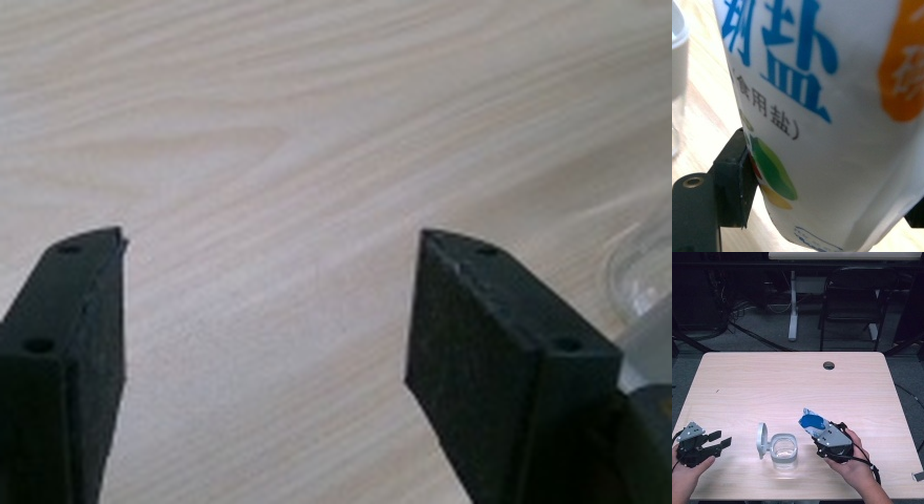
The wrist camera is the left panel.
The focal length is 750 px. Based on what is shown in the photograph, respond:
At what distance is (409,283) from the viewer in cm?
22.2

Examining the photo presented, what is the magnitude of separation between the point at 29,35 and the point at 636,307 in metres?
0.21

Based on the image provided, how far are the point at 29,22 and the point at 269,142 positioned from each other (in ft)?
0.31

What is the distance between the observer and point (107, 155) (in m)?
0.22

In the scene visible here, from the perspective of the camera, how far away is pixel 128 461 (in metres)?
0.17

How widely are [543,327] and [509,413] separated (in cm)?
1.0

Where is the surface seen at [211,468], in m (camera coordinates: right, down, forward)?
(-0.030, 0.051, 0.171)

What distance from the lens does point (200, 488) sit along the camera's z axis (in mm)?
167

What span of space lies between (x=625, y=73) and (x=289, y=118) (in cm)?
14.9

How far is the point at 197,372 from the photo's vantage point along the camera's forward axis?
18.5 centimetres

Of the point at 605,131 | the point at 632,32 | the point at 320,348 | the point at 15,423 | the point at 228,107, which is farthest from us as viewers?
the point at 632,32

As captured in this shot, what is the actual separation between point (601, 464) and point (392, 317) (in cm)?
13.1

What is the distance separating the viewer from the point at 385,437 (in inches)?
7.46

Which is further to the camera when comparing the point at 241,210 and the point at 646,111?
the point at 646,111

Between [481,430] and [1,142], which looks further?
[1,142]

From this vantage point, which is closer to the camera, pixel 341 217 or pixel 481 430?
pixel 481 430

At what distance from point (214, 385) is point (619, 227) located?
0.493 feet

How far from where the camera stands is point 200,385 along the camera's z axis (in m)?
0.18

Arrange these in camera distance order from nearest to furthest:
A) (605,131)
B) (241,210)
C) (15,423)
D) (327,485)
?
(15,423), (327,485), (241,210), (605,131)

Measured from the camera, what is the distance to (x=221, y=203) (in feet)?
0.72

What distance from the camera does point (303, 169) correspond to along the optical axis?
0.24 meters

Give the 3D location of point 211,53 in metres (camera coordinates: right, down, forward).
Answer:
(-0.045, -0.069, 0.260)

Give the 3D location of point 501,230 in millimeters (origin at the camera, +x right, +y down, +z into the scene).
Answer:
(51, -6, 246)
